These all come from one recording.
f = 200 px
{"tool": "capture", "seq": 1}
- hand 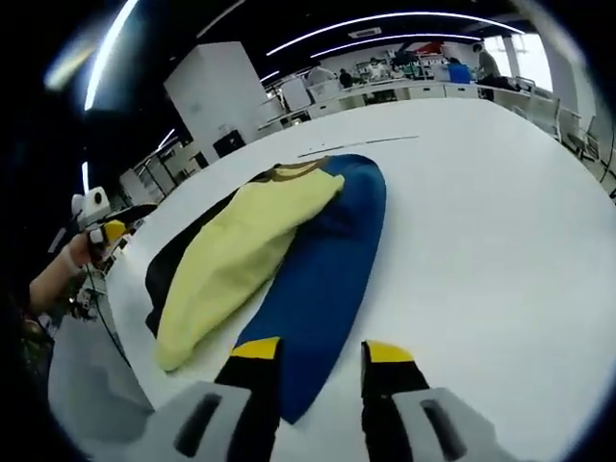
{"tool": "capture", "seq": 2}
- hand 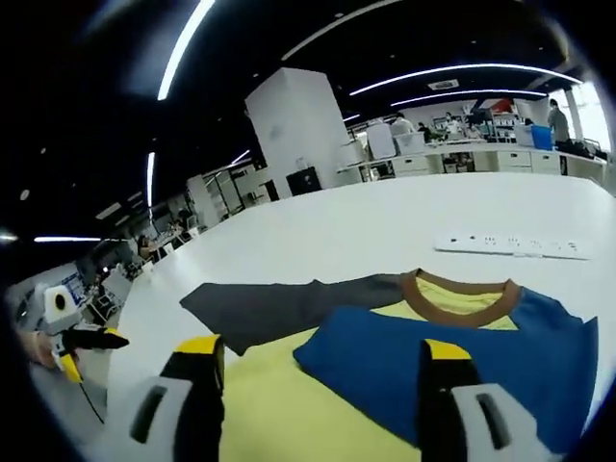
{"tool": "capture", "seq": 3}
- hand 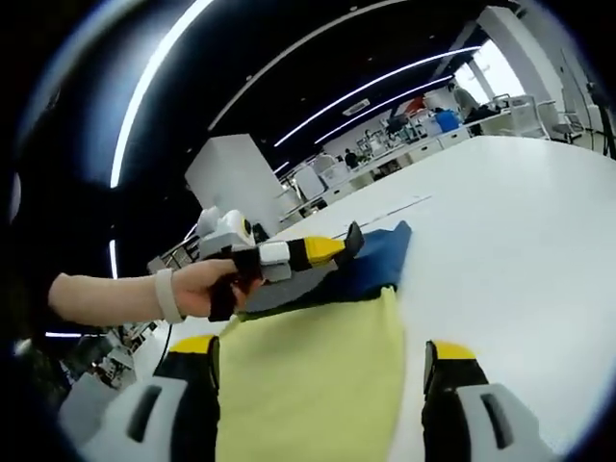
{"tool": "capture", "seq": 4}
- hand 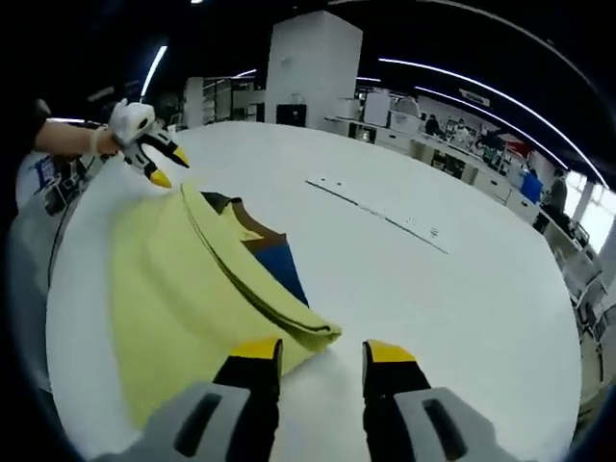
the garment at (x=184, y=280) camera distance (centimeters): 17
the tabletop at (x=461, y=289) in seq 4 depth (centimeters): 21
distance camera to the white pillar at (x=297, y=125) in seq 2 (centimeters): 235
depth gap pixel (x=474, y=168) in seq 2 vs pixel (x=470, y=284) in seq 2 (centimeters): 300
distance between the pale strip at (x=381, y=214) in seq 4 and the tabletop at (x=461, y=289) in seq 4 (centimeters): 17
